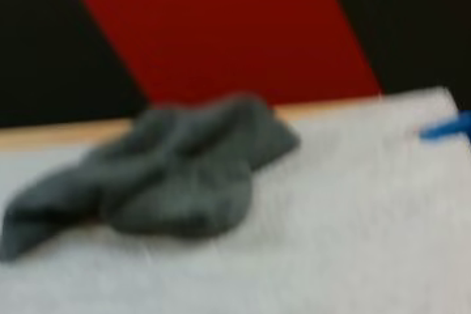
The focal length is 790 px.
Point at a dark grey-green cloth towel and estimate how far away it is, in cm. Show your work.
Location: (175, 178)
Edge pixels: (16, 193), (276, 158)
Size in the image = √((276 − 16)² + (193 − 158)²) = 262 px
True size ≈ 21.9 cm
Depth = focal length × true size / size in the image = 790 × 21.9 / 262 = 66.0 cm
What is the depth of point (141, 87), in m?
0.97
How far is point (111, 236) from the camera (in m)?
0.62
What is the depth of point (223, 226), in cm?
60.0
